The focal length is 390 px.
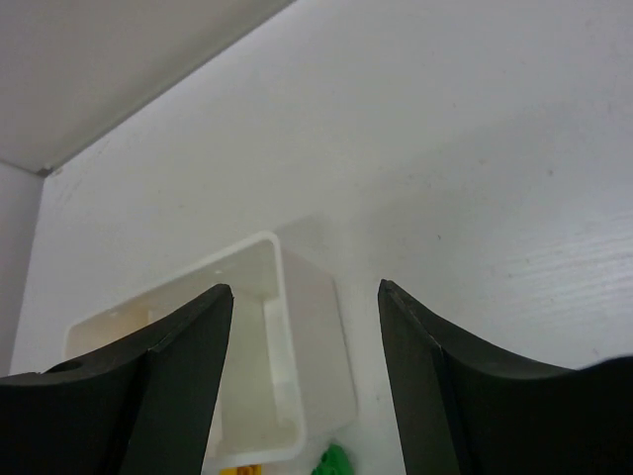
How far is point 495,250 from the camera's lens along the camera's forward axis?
0.901ft

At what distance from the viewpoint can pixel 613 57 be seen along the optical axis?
265 mm

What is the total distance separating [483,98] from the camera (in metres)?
0.309

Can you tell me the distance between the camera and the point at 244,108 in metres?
0.475

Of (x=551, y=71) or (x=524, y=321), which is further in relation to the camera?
(x=551, y=71)

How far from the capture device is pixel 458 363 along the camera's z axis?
0.237 ft

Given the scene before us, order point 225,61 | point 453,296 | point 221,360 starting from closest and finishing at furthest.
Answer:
point 221,360, point 453,296, point 225,61

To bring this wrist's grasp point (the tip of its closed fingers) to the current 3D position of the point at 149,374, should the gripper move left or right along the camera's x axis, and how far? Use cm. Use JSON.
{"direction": "left", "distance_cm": 2.9}

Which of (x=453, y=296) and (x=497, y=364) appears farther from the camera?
(x=453, y=296)

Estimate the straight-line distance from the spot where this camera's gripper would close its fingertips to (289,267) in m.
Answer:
0.114

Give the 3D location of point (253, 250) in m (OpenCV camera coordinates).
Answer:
(-0.047, 0.008, 0.287)

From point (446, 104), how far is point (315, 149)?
0.132 meters

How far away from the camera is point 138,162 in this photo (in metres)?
0.581

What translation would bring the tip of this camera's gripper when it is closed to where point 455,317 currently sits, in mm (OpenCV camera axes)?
(103, 35, 129)

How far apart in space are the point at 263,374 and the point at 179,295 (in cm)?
10.2

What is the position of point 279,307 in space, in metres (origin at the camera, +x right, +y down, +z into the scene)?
(-0.036, 0.062, 0.362)

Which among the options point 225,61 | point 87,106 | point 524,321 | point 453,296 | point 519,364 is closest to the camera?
point 519,364

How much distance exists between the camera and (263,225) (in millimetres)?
406

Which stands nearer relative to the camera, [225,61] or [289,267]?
[289,267]

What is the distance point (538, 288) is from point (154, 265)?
1.386 feet

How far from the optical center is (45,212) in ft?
2.390

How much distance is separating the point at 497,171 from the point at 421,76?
0.390 ft

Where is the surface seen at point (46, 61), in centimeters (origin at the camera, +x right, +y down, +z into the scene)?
(-38.4, -25.2, 54.6)

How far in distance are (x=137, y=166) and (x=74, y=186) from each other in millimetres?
196

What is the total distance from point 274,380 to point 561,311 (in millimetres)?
228

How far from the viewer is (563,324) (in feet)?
0.791

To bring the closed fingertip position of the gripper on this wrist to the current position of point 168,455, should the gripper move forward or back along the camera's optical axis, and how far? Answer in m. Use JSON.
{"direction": "back", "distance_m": 0.062}
